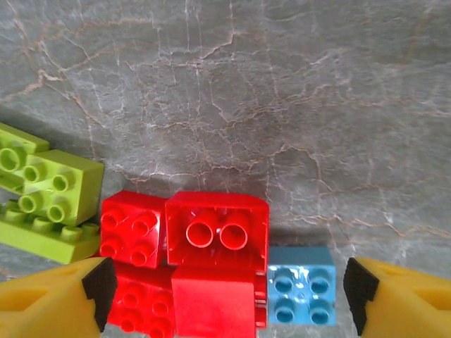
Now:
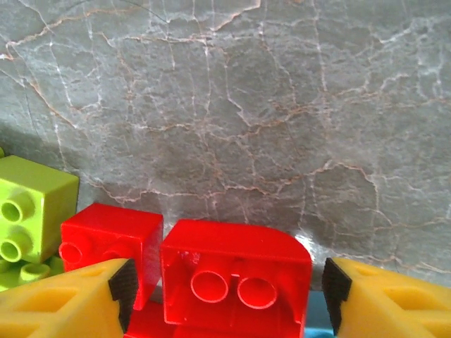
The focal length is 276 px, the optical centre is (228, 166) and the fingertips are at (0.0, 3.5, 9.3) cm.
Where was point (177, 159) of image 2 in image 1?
[177, 148]
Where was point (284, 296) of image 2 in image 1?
[252, 238]
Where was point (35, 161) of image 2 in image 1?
[71, 153]
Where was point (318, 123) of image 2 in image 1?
[274, 118]
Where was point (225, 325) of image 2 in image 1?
[212, 264]
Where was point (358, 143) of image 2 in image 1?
[302, 131]
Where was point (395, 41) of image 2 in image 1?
[319, 63]
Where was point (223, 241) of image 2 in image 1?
[209, 201]
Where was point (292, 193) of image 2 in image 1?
[259, 170]
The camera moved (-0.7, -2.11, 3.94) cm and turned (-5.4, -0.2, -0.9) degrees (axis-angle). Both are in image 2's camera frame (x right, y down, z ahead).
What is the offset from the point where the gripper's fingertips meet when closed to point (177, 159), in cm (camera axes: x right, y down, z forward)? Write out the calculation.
Same point in image 1: (177, 148)
Lens distortion: small
Without the rotation = (177, 148) rotated by (5.4, 0.2, 0.9) degrees = (178, 121)
Shift in y = 121 − 159 = -38 px
Pixels from centre = 121 − 166 = -45 px
Depth = (focal length × move down − pixels from centre × move ahead) / shift = (276 × (-2.11) − (-45) × 3.94) / (-38) = (-582.36 − (-177.3)) / (-38) = -405.06 / (-38) = 10.7 cm
Right of the camera = (x − centre x) × depth / focal length = (177 − 228) × 10.7 / 276 = -2.0 cm
Down from the camera = (y − centre y) × depth / focal length = (159 − 166) × 10.7 / 276 = -0.3 cm
From the fingertips = (right, down, depth) − fingertips = (-2.0, -0.3, 10.7) − (0.0, 3.5, 9.3) = (-2.0, -3.8, 1.4) cm
If I closed now, would that point be between the fingertips? no
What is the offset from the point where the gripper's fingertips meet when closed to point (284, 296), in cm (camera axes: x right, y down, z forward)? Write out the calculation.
Same point in image 1: (252, 238)
Lens distortion: small
Without the rotation = (252, 238) rotated by (5.4, 0.2, 0.9) degrees = (252, 211)
Shift in y = 211 − 296 = -85 px
Pixels from centre = 211 − 166 = 45 px
Depth = (focal length × move down − pixels from centre × move ahead) / shift = (276 × (-2.11) − 45 × 3.94) / (-85) = (-582.36 − 177.3) / (-85) = -759.66 / (-85) = 8.9 cm
Right of the camera = (x − centre x) × depth / focal length = (284 − 228) × 8.9 / 276 = 1.8 cm
Down from the camera = (y − centre y) × depth / focal length = (296 − 166) × 8.9 / 276 = 4.2 cm
From the fingertips = (right, down, depth) − fingertips = (1.8, 4.2, 8.9) − (0.0, 3.5, 9.3) = (1.8, 0.7, -0.4) cm
If I closed now, would that point be between the fingertips? yes
